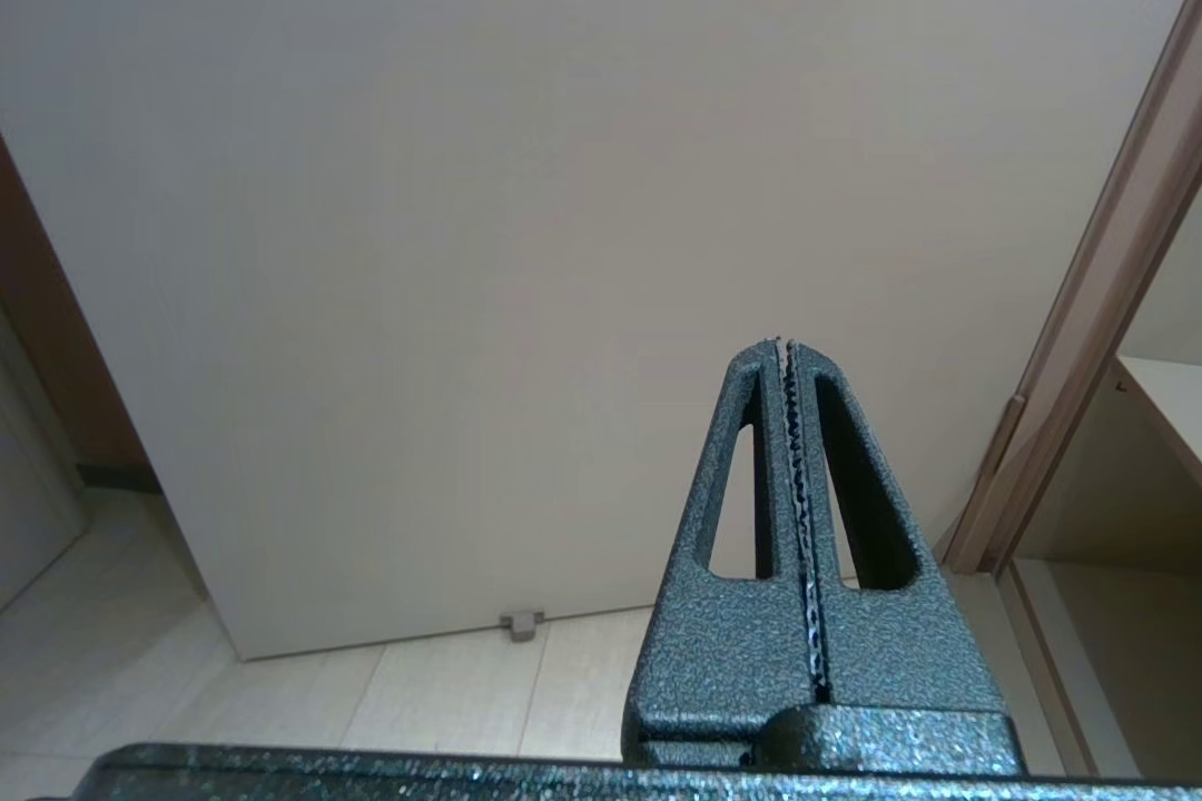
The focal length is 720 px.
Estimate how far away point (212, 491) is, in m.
0.69
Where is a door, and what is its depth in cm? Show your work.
Position in the image: (499, 277)
Edge pixels: (91, 328), (1040, 328)
Size in the image = 1040 - 91 = 949 px
Real size ≈ 88.7 cm
Distance = focal length · real size / size in the image = 720 · 88.7 / 949 = 67.3 cm
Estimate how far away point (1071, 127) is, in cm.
63.5
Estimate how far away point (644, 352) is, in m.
0.70
